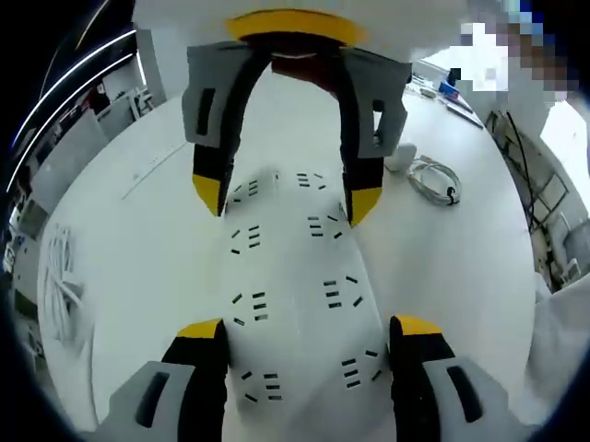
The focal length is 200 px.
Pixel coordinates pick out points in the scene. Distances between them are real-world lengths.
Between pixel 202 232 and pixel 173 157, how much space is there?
0.179 metres

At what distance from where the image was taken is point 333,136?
245 mm

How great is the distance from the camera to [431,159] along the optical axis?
0.206 m

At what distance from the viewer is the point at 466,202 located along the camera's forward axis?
0.179m

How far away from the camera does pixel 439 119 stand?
13.41 inches

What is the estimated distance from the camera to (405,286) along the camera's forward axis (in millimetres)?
129

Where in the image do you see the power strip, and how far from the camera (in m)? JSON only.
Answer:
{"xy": [295, 286], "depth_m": 0.101}

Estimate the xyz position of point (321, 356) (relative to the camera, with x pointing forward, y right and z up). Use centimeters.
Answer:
(8.0, 0.9, -6.2)

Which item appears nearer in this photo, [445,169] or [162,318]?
[162,318]

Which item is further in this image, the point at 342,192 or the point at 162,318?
the point at 342,192

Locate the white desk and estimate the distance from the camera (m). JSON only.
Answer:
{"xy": [138, 239], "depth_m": 0.155}

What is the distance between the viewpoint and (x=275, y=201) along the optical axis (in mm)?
136

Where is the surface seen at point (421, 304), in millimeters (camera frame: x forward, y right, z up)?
(120, 90, -57)

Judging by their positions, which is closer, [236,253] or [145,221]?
[236,253]

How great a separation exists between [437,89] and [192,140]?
43.34 inches

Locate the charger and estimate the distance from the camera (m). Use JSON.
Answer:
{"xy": [403, 158], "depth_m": 0.188}

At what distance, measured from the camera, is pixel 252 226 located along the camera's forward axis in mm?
128

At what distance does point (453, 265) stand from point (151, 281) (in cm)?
27.1

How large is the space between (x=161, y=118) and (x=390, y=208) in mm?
623

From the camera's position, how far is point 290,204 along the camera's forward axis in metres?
0.134
